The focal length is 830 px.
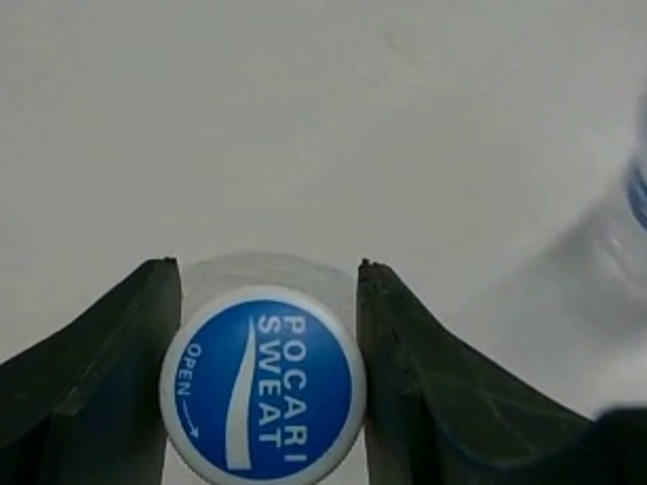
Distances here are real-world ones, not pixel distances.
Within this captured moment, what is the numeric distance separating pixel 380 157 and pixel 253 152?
80 millimetres

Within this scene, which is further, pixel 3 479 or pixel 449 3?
pixel 449 3

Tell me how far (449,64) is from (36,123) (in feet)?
0.920

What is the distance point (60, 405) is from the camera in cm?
8.4

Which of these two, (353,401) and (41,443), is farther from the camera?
(353,401)

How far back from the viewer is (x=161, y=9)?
0.560 meters

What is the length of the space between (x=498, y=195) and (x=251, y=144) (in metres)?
0.155

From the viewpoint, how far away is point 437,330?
0.360 feet

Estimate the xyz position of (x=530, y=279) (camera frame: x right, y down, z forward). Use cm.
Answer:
(11.2, 1.9, 45.7)

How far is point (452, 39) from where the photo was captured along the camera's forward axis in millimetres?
507

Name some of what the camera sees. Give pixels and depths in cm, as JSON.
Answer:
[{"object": "Pocari bottle", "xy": [264, 393], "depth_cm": 11.6}, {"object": "table", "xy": [312, 32], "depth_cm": 53.0}]

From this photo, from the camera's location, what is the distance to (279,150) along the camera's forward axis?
1.676ft

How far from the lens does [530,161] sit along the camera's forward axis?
18.70 inches

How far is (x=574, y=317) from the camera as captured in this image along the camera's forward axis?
1.466ft

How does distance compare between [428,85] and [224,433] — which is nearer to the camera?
[224,433]

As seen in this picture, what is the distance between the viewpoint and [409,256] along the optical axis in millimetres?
475

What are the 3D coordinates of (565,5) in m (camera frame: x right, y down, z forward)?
(0.148, -0.145, 0.498)

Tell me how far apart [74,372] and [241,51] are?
0.466 m
